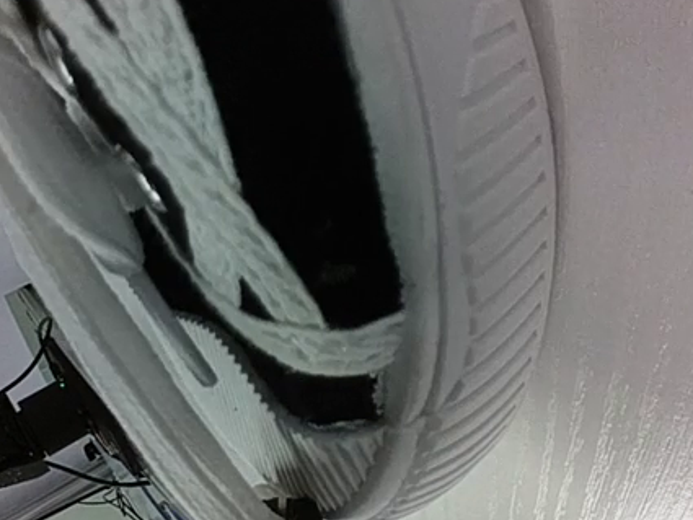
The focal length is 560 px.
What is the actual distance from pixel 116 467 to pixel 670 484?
2.007 ft

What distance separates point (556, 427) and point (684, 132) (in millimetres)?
59

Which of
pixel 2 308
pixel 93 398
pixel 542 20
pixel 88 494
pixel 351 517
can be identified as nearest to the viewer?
pixel 542 20

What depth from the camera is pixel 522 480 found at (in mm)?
110

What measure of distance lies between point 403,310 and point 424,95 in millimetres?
21

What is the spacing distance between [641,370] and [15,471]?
51.4cm

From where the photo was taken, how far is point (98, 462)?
2.396ft

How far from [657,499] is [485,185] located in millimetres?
72

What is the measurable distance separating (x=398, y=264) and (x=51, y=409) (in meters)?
0.520

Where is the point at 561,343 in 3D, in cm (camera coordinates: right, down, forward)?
(3.6, 1.4, 8.7)

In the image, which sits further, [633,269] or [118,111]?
[633,269]

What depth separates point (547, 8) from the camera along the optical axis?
64mm

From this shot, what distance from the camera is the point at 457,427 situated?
0.233 ft

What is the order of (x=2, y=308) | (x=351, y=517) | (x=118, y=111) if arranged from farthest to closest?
1. (x=2, y=308)
2. (x=351, y=517)
3. (x=118, y=111)

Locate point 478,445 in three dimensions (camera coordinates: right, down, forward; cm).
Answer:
(2.0, 2.8, 7.9)

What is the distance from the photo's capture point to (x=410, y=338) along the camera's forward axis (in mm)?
58

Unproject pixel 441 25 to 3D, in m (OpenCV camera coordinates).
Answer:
(0.009, -0.021, 0.046)

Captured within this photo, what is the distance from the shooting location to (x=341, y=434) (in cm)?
7.0

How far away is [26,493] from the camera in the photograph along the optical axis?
65.2cm

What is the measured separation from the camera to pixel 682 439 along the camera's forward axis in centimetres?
7.7

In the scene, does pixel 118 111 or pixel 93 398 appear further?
pixel 93 398

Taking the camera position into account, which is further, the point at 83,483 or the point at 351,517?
the point at 83,483

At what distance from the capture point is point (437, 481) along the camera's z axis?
0.080 metres
